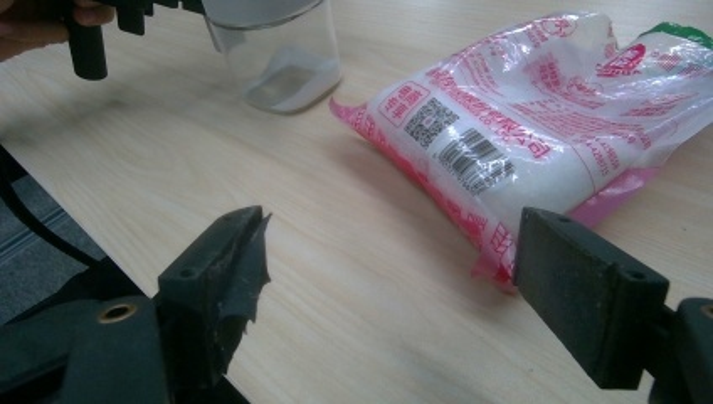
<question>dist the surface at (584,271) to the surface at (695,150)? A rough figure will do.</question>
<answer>approx. 19 cm</answer>
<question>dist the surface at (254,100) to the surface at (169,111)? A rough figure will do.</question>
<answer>approx. 9 cm</answer>
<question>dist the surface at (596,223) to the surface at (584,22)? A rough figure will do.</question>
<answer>approx. 13 cm</answer>
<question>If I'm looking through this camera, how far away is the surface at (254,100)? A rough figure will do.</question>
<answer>approx. 28 cm</answer>
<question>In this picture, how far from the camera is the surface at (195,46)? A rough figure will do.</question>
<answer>approx. 40 cm</answer>
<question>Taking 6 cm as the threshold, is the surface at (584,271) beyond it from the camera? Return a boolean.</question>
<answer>true</answer>
